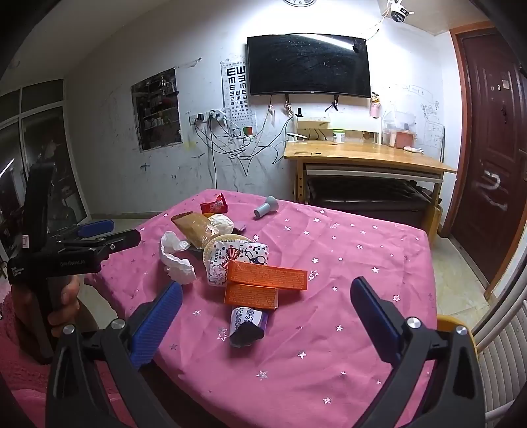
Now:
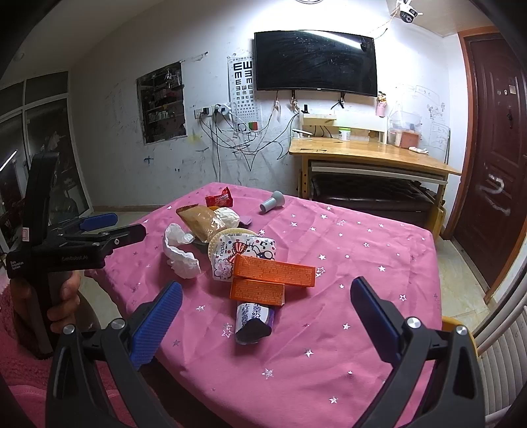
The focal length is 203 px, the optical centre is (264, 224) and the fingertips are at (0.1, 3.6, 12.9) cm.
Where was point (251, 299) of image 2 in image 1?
[245, 303]
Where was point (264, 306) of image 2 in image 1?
[257, 310]
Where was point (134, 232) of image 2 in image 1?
[129, 237]
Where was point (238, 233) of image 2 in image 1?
[232, 239]
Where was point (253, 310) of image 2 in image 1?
[246, 314]
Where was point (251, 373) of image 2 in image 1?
[245, 375]
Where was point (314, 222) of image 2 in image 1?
[307, 226]
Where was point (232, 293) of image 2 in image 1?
[226, 297]
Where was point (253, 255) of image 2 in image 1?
[246, 260]
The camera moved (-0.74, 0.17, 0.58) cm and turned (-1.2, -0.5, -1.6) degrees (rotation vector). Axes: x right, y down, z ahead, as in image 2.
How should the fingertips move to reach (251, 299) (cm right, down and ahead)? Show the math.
In image 1: (245, 303)
Lens distortion: small
Without the rotation = (245, 303) rotated by (1.2, 0.5, 1.6) degrees = (245, 298)
Disparity in x = 245 − 251 = -6 px, too small to triangulate
Estimated depth ≈ 19.7 cm
Right of the camera ≈ -1.3 cm
Down from the camera ≈ 7.7 cm
Offset = (right, down, depth) − fingertips = (-1.3, 7.7, 19.7) − (0.1, 3.6, 12.9) = (-1.4, 4.1, 6.8) cm
Between the fingers? no
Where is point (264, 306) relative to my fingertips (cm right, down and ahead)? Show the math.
In image 1: (257, 310)
Lens distortion: small
Without the rotation = (257, 310) rotated by (1.2, 0.5, 1.6) degrees = (257, 305)
Disparity in x = 257 − 264 = -7 px, too small to triangulate
Estimated depth ≈ 19.3 cm
Right of the camera ≈ 0.0 cm
Down from the camera ≈ 8.3 cm
Offset = (right, down, depth) − fingertips = (0.0, 8.3, 19.3) − (0.1, 3.6, 12.9) = (-0.1, 4.7, 6.4) cm
Between the fingers? no
